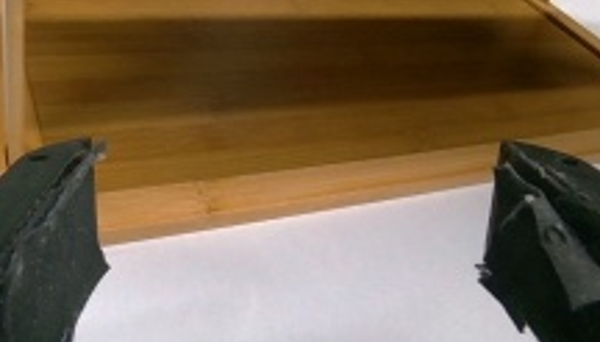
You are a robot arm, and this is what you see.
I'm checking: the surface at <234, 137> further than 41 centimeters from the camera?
Nope
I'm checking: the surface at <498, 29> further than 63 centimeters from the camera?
Nope
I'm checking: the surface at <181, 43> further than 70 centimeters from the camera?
Nope
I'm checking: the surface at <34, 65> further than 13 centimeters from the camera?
Yep
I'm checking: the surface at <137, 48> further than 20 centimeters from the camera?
Yep
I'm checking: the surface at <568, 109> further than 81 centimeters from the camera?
Nope
